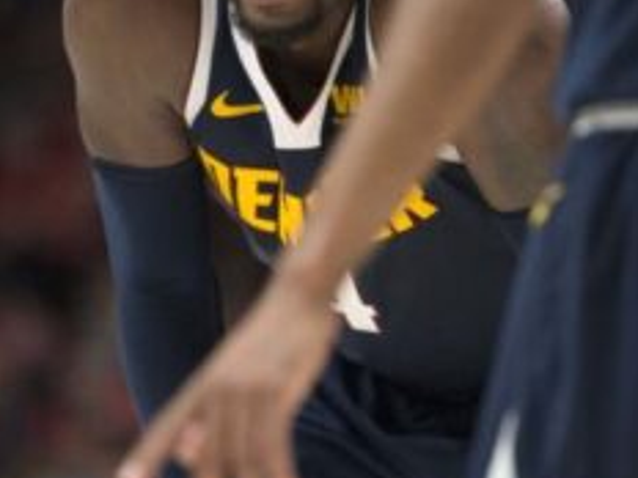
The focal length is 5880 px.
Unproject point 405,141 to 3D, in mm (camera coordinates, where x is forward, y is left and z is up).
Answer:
(6524, -96, 108)

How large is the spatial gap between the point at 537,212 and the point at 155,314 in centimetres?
335

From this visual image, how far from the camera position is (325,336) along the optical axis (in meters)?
6.62

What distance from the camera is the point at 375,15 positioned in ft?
33.4

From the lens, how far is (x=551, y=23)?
31.3 feet

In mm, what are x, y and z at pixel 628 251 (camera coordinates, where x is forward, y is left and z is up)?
(6946, -365, -15)

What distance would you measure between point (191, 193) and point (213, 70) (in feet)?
1.18

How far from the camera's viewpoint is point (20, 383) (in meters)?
27.6

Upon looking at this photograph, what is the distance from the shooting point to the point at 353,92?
10.2m

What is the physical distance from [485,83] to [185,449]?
531 millimetres

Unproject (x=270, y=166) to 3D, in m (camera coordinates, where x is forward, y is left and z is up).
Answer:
(10.40, 0.09, 0.13)

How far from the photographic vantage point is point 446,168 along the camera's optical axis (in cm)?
1028

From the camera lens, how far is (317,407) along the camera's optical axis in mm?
11051

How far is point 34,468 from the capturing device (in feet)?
86.9

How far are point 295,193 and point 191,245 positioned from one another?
31 cm

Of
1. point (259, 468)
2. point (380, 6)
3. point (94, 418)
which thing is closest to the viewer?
point (259, 468)

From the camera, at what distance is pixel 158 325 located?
1059cm

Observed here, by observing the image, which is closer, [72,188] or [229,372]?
[229,372]

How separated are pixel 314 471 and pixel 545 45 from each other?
1670 mm

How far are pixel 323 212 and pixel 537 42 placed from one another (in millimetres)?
2857

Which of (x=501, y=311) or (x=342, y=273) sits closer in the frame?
(x=342, y=273)

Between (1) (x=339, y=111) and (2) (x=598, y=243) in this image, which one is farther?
(1) (x=339, y=111)

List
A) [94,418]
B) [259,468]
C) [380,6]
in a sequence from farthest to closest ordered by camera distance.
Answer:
[94,418]
[380,6]
[259,468]
